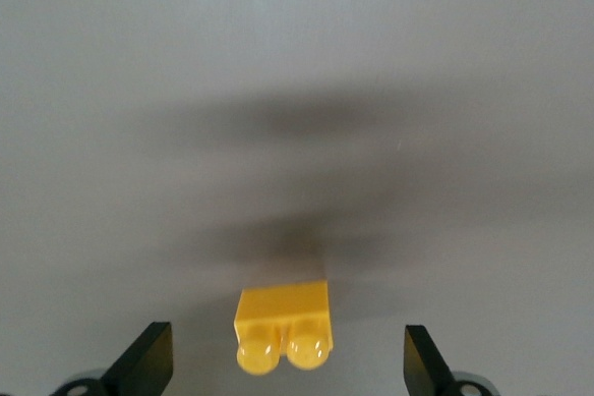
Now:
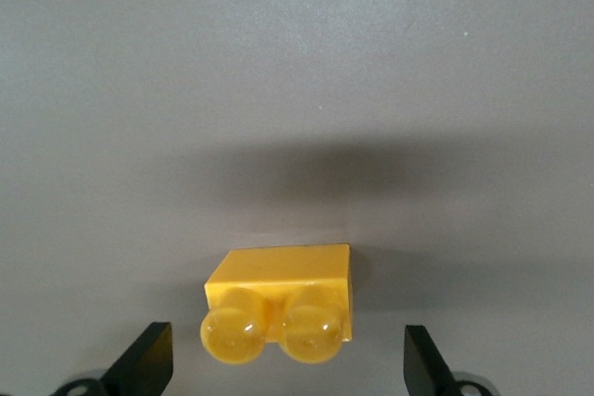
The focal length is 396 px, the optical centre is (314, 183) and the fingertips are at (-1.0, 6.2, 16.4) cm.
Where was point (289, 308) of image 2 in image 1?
[293, 335]
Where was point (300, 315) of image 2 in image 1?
[301, 338]
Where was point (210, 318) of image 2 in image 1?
[242, 347]
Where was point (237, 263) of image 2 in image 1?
[251, 301]
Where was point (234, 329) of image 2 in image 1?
[259, 352]
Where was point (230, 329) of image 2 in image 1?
[257, 352]
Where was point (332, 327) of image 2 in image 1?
[321, 344]
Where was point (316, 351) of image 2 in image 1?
[313, 360]
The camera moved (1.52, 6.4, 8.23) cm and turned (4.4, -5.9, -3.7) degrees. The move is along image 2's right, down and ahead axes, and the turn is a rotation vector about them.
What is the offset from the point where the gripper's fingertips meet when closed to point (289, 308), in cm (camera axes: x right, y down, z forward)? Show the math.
Same point in image 1: (293, 335)
Lens distortion: small
Corrected for the turn = (293, 335) rotated by (-4.4, 5.9, 3.7) degrees = (323, 370)
Parallax in y = 370 − 308 = 62 px
Pixels from centre = 370 − 183 = 187 px
Depth = (focal length × move down − pixels from centre × move ahead) / parallax = (396 × 6.4 − 187 × 8.23) / 62 = (2534.4 − 1539.01) / 62 = 995.39 / 62 = 16.1 cm
Right of the camera = (x − centre x) × depth / focal length = (289 − 314) × 16.1 / 396 = -1.0 cm
Down from the camera = (y − centre y) × depth / focal length = (308 − 183) × 16.1 / 396 = 5.1 cm
From the fingertips = (right, down, depth) − fingertips = (-1.0, 5.1, 16.1) − (-1.0, 6.2, 16.4) = (0.0, -1.1, -0.3) cm
Between the fingers? maybe
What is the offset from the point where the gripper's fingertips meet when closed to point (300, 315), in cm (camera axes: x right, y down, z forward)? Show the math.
Same point in image 1: (301, 338)
Lens distortion: small
Corrected for the turn = (301, 338) rotated by (-4.4, 5.9, 3.7) degrees = (331, 374)
Parallax in y = 374 − 315 = 59 px
Pixels from centre = 374 − 183 = 191 px
Depth = (focal length × move down − pixels from centre × move ahead) / parallax = (396 × 6.4 − 191 × 8.23) / 59 = (2534.4 − 1571.93) / 59 = 962.47 / 59 = 16.3 cm
Right of the camera = (x − centre x) × depth / focal length = (300 − 314) × 16.3 / 396 = -0.6 cm
Down from the camera = (y − centre y) × depth / focal length = (315 − 183) × 16.3 / 396 = 5.4 cm
From the fingertips = (right, down, depth) − fingertips = (-0.6, 5.4, 16.3) − (-1.0, 6.2, 16.4) = (0.4, -0.8, -0.1) cm
Between the fingers? yes
